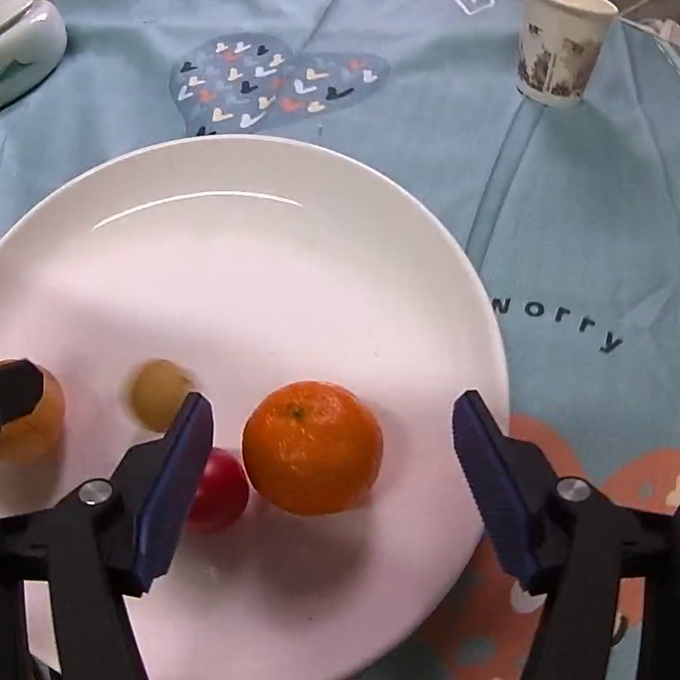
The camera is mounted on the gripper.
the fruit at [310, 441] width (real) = 1.8 inches.
